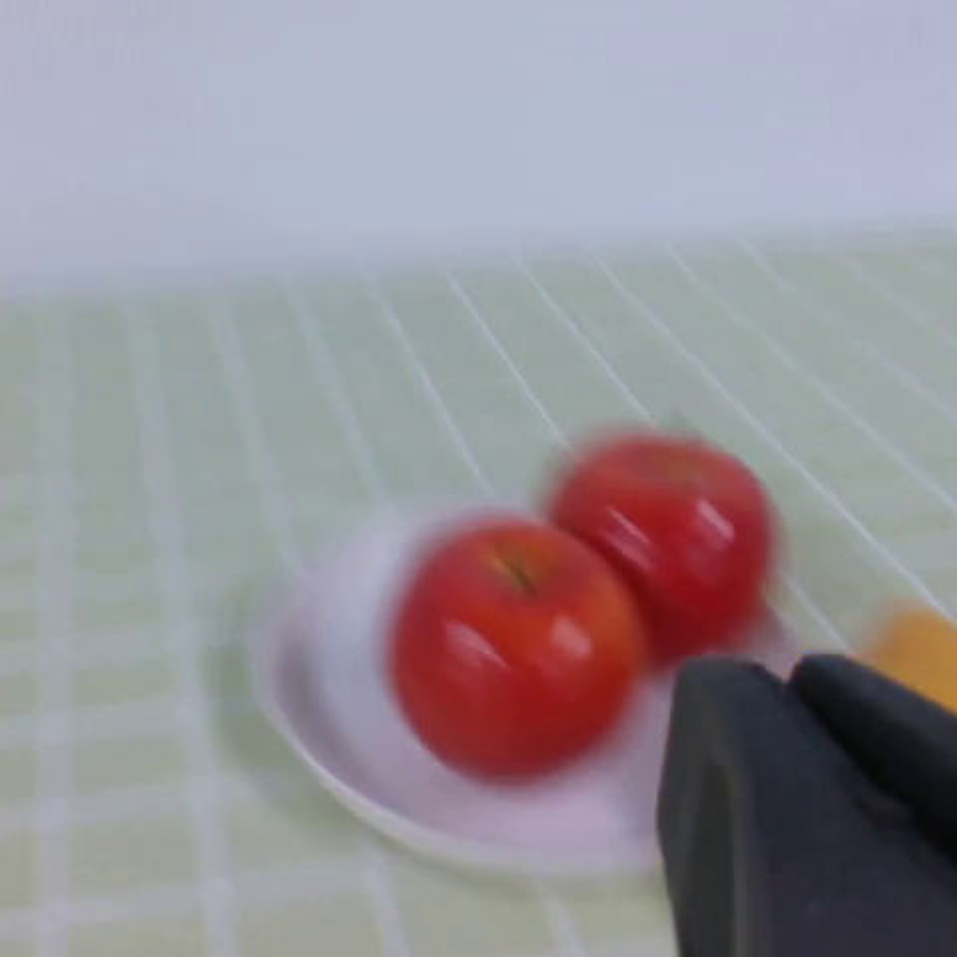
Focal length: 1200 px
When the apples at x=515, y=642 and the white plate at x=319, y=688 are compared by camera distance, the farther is the white plate.
